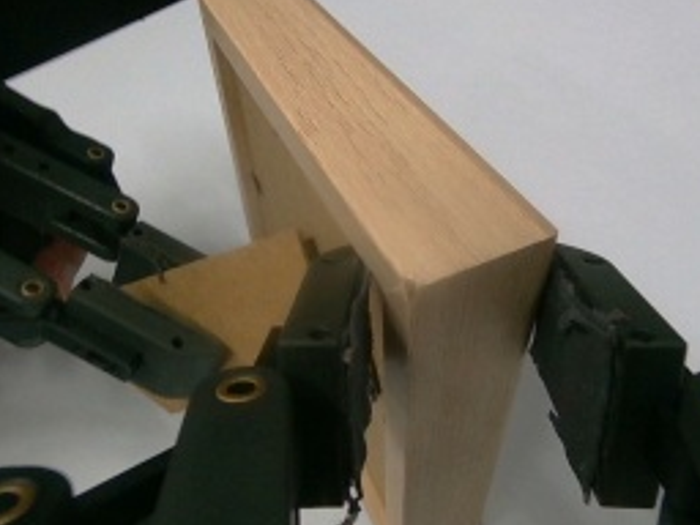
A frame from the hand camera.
Prompt: Could you check which is nearer to the camera, pixel (203, 94) or pixel (613, 285)?
Response: That's pixel (613, 285).

Prompt: How far into the scene is pixel (269, 375), counting from the camera?
Response: Somewhere near 2.8 inches.

Prompt: Pixel (324, 395) or pixel (613, 56), farther from camera?
Response: Pixel (613, 56), it's more distant.

